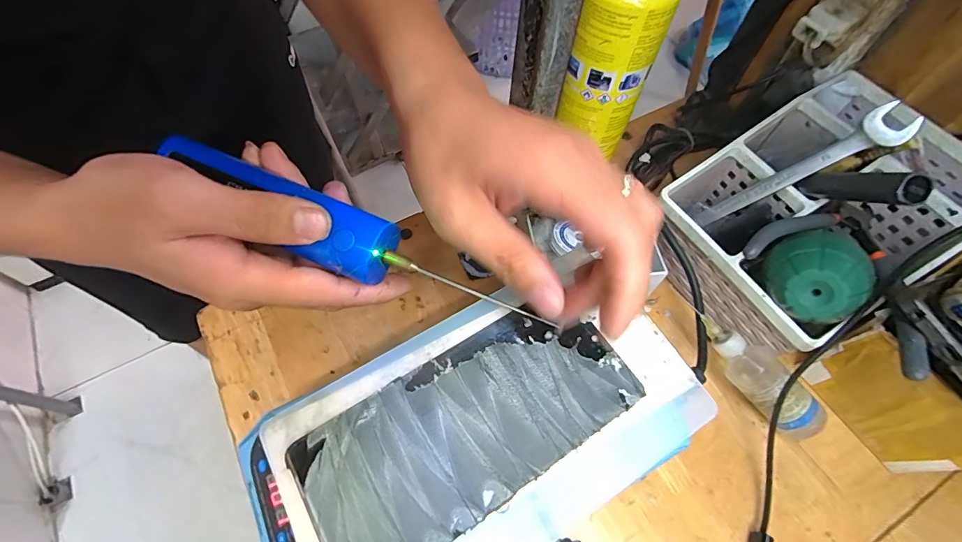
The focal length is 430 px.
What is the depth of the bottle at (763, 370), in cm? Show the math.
Edges: (702, 315), (815, 433)
Physical size across the line of sight ≈ 12.0 cm
Size in pixels = √((815 − 702)² + (433 − 315)²) = 163 px
Distance from the camera = focal length × physical size ÷ size in pixels = 430 × 12.0 ÷ 163 = 31.7 cm
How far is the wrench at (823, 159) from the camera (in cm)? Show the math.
Edges: (694, 215), (924, 119)
Physical size across the line of sight ≈ 18.5 cm
Size in pixels = √((924 − 694)² + (215 − 119)²) = 249 px
Distance from the camera = focal length × physical size ÷ size in pixels = 430 × 18.5 ÷ 249 = 31.9 cm
